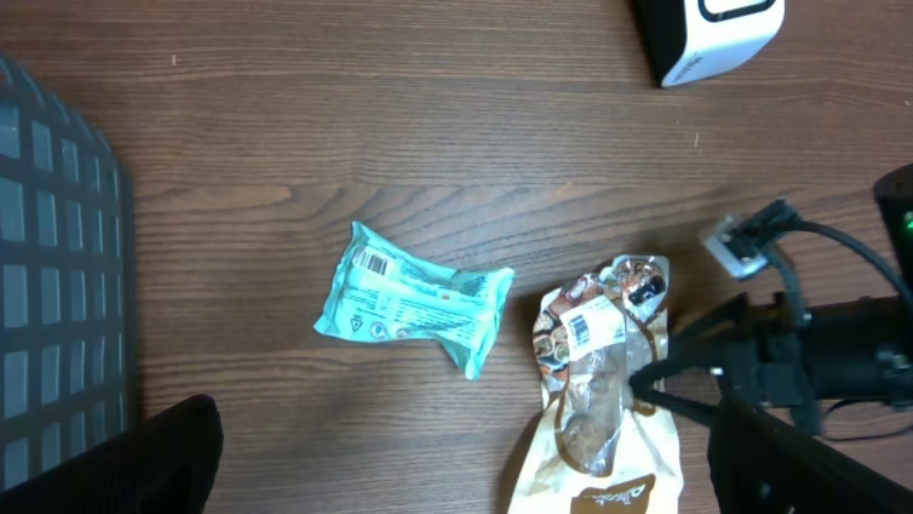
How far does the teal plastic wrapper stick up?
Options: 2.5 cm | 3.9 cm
3.9 cm
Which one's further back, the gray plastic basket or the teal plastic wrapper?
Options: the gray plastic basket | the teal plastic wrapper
the teal plastic wrapper
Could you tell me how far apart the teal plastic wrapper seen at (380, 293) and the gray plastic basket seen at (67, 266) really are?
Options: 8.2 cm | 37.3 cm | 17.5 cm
17.5 cm
